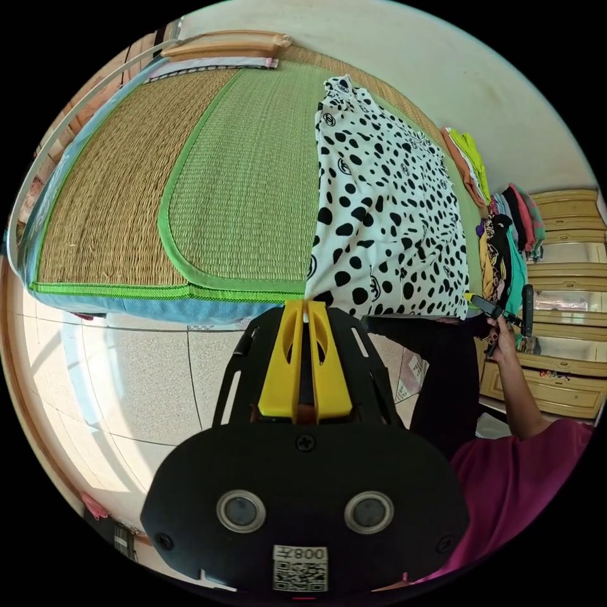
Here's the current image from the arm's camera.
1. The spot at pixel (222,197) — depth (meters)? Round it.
0.16 m.
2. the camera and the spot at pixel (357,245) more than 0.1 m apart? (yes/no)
Yes.
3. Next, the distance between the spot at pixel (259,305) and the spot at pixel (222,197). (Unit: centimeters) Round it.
13 cm.
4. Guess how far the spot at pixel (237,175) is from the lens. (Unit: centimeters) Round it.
17 cm.
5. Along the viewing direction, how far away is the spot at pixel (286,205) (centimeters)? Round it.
19 cm.
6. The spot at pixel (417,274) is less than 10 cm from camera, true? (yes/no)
No.
